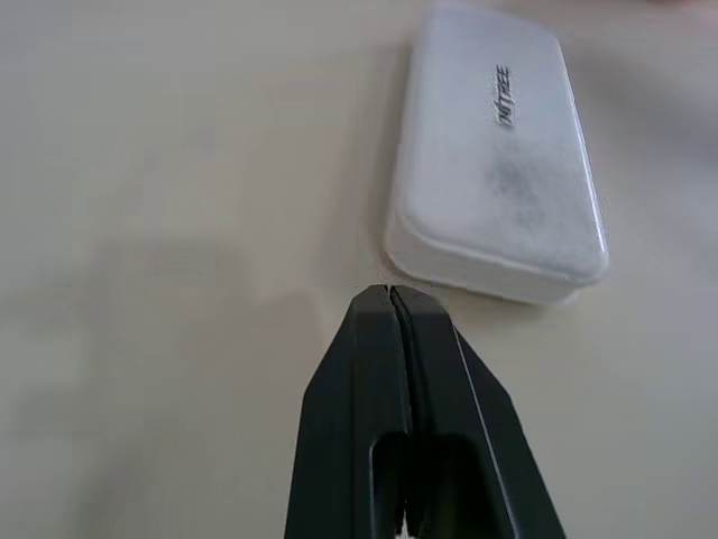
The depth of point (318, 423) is 0.060 m.
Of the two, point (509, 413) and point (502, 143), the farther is point (502, 143).
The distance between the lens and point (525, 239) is 0.137 m.
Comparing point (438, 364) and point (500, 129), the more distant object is point (500, 129).
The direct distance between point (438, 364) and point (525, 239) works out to 0.085 m.
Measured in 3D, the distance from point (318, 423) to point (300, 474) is 0.007 m.
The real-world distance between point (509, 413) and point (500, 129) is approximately 0.126 m.
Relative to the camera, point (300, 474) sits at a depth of 0.056 m.
